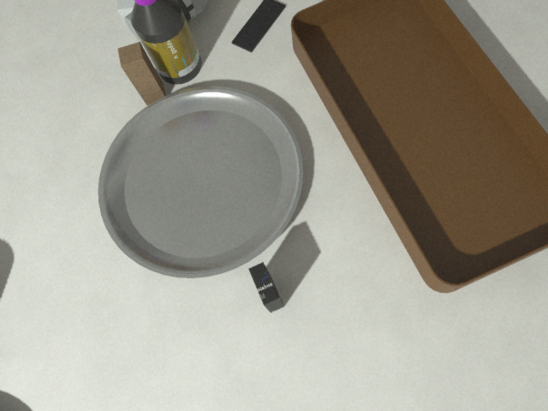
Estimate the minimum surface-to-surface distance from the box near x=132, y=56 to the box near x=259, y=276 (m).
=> 0.277
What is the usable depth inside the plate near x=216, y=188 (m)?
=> 0.015
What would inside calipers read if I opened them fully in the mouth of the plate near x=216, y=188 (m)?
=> 0.241
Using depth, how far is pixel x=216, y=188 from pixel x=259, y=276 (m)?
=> 0.148
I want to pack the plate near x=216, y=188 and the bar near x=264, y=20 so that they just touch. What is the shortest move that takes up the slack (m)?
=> 0.075
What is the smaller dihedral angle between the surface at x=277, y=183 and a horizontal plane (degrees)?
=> 2
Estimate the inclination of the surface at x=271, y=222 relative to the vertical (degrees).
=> 66
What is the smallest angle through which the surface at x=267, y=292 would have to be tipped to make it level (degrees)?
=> 0
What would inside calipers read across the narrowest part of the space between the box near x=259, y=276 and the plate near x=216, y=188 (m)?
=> 0.018
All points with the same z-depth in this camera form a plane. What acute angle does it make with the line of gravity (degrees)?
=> 69
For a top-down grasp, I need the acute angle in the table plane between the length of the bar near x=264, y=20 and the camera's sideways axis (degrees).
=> 58
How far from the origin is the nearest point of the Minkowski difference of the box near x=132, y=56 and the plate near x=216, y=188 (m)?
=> 0.009
